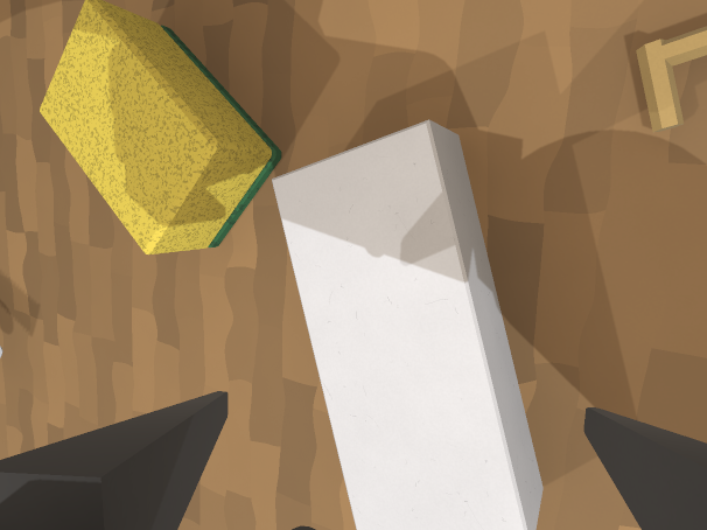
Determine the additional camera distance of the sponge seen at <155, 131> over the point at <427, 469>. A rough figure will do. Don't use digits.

Twenty-eight millimetres

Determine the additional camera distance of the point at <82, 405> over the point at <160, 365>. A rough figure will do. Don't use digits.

Thirty-seven millimetres

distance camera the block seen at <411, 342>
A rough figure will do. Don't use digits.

One hundred forty millimetres

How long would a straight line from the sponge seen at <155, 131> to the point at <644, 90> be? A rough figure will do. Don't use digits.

One hundred sixty-one millimetres

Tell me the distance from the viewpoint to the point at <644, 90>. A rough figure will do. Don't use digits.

One hundred thirty-two millimetres

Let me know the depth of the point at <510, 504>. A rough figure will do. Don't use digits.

One hundred thirty-two millimetres

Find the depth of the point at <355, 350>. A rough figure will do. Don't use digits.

One hundred forty-nine millimetres

